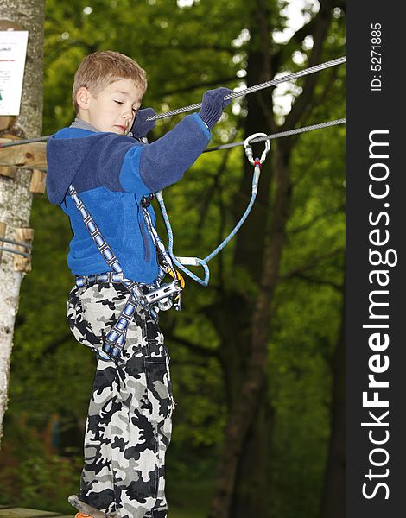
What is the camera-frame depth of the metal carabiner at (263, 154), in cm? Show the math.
Edges: (257, 132), (257, 165)
True span across the line of sight ≈ 13.4 cm
Span in the image = 165 − 132 = 33 px
Focal length ≈ 910 px
Distance = focal length × true span / span in the image = 910 × 13.4 / 33 = 369.5 cm
